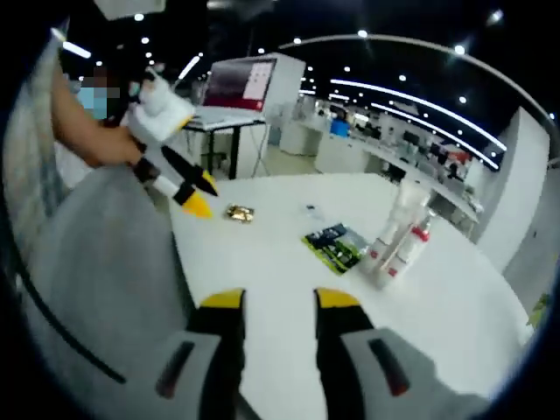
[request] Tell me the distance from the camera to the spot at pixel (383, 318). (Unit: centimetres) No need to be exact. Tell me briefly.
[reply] 23 cm or so.
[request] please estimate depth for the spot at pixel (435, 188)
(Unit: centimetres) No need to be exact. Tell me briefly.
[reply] 172 cm from the camera.
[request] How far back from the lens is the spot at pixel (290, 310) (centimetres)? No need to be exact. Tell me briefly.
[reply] The camera is 23 cm from the spot at pixel (290, 310).
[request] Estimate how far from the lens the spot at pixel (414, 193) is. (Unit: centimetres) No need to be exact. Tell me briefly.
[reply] Its depth is about 25 cm.
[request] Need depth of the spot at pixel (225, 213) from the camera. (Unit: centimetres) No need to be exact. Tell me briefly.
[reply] Close to 40 cm.
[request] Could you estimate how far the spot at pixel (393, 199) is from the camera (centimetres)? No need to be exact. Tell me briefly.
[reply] About 73 cm.
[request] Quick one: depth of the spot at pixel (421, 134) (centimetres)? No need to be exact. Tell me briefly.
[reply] The depth is 404 cm.
